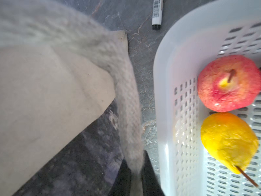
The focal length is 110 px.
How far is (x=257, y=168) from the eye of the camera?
150 mm

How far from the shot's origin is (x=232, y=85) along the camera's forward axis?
0.10 metres

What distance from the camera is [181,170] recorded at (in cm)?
12.9

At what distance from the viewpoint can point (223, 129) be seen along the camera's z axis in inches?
4.78

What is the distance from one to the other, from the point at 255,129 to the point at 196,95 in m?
0.09

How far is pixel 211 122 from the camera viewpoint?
5.29 inches

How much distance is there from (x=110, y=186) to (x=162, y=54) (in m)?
0.14

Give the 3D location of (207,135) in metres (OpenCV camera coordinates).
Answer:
(0.096, 0.043, 0.134)

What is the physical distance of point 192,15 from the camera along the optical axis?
0.218 feet

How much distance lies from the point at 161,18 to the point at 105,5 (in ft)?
0.41

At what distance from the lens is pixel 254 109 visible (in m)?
0.14

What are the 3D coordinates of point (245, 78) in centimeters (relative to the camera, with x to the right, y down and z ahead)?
(10.6, -1.7, 9.6)

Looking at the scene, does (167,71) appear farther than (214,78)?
No

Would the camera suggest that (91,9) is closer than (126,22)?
No

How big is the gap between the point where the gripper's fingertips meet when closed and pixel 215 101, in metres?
0.10

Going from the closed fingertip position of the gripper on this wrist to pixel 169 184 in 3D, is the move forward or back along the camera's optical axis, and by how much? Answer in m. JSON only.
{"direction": "forward", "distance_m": 0.019}

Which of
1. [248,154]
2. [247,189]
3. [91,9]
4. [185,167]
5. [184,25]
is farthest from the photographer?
[91,9]

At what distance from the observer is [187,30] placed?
0.07 meters

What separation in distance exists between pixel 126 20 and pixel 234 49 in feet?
0.56

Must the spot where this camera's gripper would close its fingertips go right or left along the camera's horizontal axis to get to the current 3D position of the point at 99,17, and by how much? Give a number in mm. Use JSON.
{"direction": "left", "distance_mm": 68}

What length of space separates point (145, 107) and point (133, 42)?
12.0 cm

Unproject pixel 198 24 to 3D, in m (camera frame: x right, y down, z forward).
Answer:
(0.043, -0.043, 0.067)

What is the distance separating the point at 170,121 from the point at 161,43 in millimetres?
62

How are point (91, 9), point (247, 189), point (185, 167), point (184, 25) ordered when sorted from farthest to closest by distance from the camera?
point (91, 9), point (247, 189), point (185, 167), point (184, 25)

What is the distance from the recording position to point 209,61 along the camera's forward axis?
12.1 cm

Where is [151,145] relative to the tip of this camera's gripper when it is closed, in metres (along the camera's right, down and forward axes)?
(0.045, 0.051, 0.150)

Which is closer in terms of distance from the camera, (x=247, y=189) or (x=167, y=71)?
(x=167, y=71)
